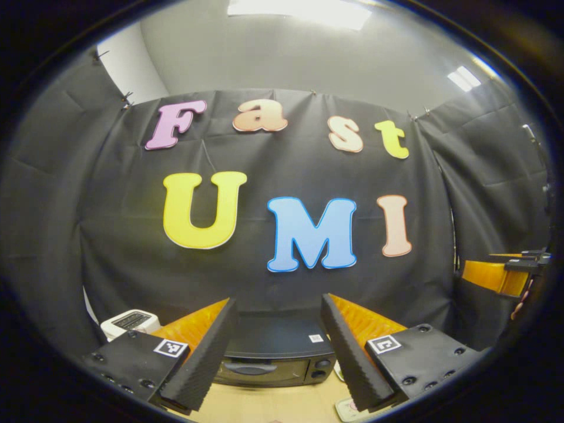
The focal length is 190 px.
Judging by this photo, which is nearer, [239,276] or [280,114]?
[239,276]

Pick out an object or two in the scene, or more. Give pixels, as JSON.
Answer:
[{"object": "oven", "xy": [274, 358]}]

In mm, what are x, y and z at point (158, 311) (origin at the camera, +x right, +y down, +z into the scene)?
(-547, 506, 586)

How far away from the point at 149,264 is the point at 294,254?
60.8 centimetres

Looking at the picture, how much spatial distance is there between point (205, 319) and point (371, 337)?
106 mm

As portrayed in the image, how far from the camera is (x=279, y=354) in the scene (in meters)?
0.320

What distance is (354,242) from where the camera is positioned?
28.02 inches

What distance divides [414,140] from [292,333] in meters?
1.319

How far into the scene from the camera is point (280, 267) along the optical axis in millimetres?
671

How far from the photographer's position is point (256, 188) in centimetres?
74.5

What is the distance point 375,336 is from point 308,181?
28.92 inches

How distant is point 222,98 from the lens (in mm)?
864

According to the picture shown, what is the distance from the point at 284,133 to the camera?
2.703ft

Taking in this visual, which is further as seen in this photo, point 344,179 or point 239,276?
point 344,179

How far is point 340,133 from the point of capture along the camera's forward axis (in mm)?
843

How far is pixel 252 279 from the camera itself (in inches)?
25.84

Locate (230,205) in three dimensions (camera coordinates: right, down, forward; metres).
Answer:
(-0.197, -0.027, 0.702)
